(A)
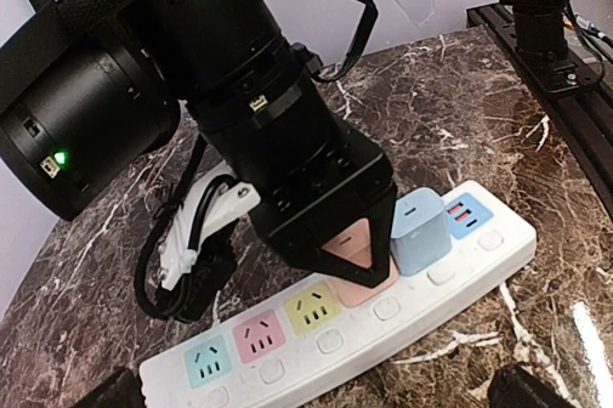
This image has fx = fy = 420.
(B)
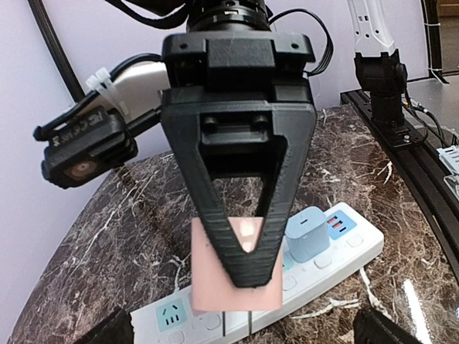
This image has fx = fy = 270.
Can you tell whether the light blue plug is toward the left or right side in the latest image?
Right.
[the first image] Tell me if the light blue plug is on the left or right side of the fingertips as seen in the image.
Right.
